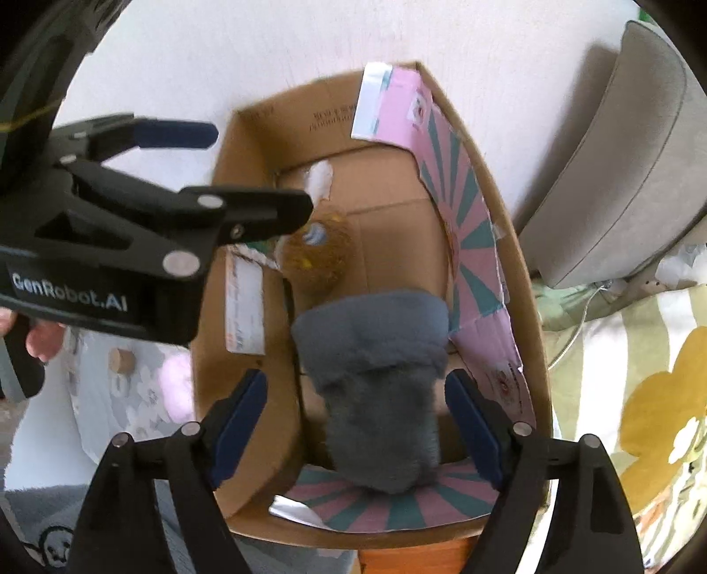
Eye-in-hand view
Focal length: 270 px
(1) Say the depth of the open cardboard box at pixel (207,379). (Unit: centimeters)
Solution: The open cardboard box at pixel (207,379) sits about 11.7 cm away.
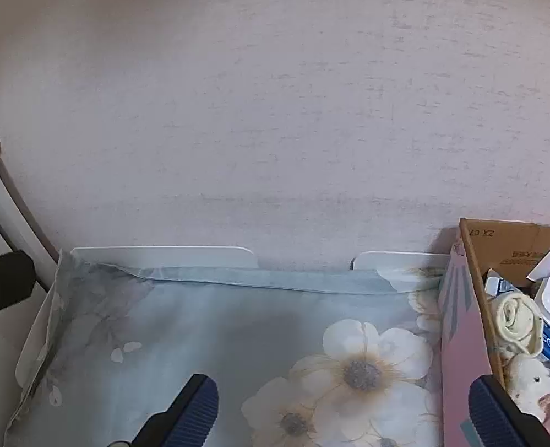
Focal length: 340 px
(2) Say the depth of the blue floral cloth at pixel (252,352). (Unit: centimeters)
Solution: The blue floral cloth at pixel (252,352) sits about 30.0 cm away.
